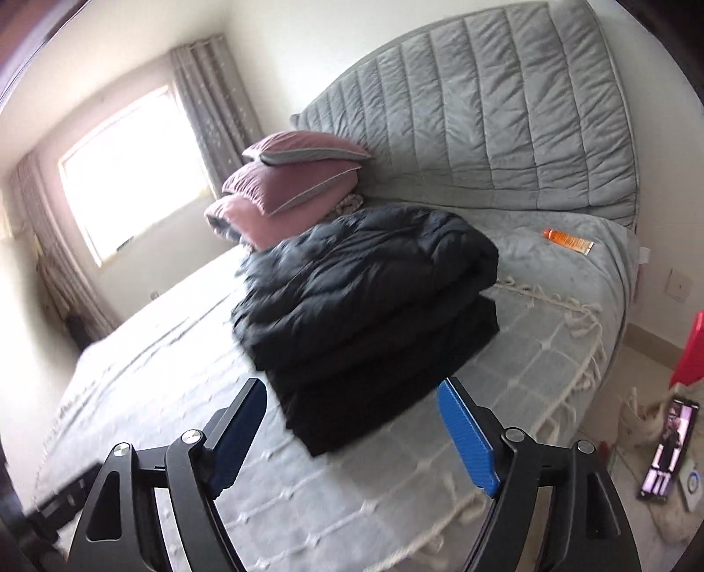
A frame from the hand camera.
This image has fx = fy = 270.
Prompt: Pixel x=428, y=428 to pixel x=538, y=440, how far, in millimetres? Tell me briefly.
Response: Straight-line distance, pixel x=428, y=428 to pixel x=538, y=440: 119 mm.

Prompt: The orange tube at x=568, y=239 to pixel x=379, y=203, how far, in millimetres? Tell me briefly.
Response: Straight-line distance, the orange tube at x=568, y=239 to pixel x=379, y=203: 765 mm.

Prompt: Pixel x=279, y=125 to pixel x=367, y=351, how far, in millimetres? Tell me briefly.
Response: Straight-line distance, pixel x=279, y=125 to pixel x=367, y=351: 2225 mm.

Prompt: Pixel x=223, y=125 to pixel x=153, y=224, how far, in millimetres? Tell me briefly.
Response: Straight-line distance, pixel x=223, y=125 to pixel x=153, y=224: 1147 mm.

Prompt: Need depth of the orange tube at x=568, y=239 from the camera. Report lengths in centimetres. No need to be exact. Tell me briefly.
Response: In this image, the depth of the orange tube at x=568, y=239 is roughly 41 cm.

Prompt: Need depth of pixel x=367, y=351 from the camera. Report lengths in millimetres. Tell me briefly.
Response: Seen from the camera, pixel x=367, y=351 lies at a depth of 247 mm.

